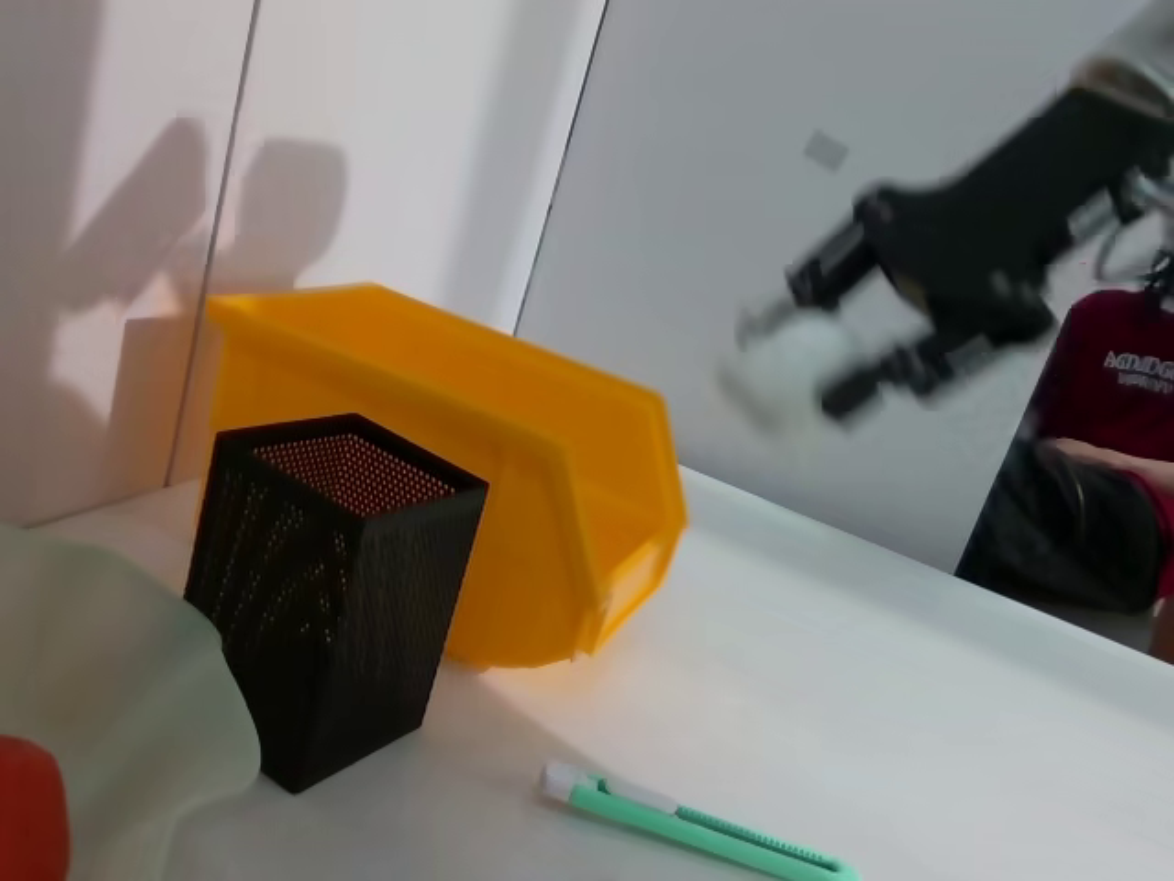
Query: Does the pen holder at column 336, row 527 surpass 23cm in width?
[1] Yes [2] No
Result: 2
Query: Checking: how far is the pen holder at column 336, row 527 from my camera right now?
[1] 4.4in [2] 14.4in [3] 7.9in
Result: 2
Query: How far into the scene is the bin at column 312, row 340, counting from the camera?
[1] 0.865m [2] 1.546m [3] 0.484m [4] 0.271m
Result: 3
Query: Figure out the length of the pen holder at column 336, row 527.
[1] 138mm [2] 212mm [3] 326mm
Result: 1
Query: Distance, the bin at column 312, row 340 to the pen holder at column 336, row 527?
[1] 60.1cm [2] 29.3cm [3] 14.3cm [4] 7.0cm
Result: 3
